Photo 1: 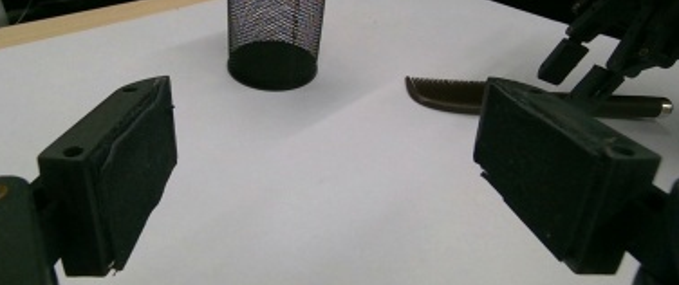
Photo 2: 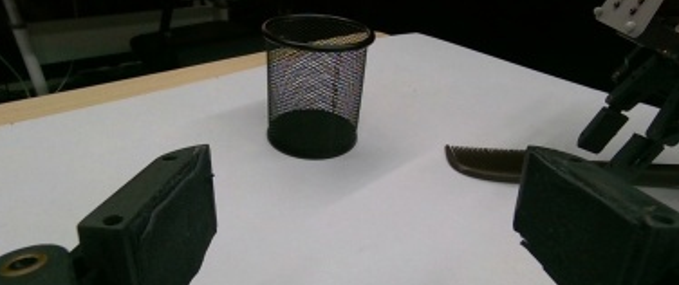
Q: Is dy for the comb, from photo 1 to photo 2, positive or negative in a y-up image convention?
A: Negative
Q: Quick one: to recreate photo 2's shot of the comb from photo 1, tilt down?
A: No
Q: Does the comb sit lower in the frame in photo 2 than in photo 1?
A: Yes
